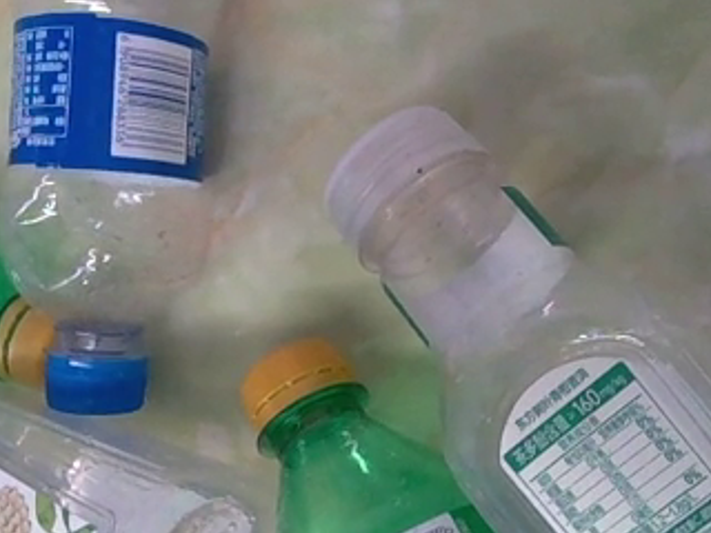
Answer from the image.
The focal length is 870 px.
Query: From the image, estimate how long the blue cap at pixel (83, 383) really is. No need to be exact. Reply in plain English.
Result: Around 3 centimetres long.
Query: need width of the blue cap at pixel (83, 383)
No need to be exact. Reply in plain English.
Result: I'd estimate 2 centimetres.
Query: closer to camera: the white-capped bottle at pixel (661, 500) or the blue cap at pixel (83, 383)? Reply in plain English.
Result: The white-capped bottle is nearer.
